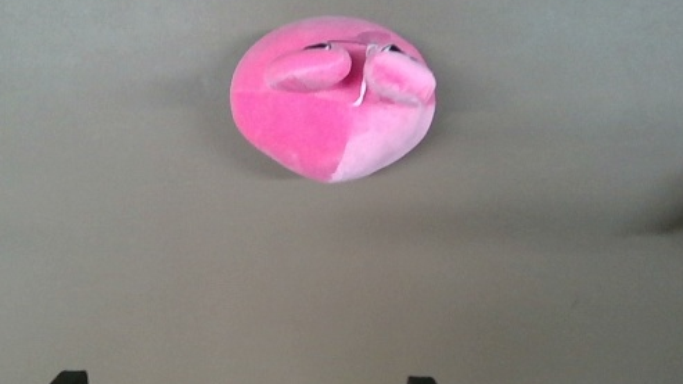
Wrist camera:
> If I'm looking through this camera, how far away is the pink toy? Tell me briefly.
Depth: 40.4 centimetres.
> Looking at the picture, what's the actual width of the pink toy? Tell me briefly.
I'd estimate 16.6 centimetres.
